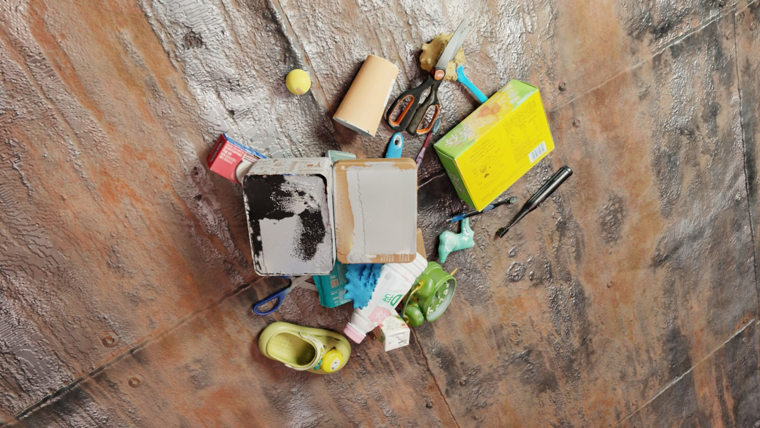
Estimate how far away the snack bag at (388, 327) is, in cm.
112.5
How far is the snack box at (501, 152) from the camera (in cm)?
104.2
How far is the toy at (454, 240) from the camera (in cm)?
112.1
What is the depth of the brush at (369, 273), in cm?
96.7
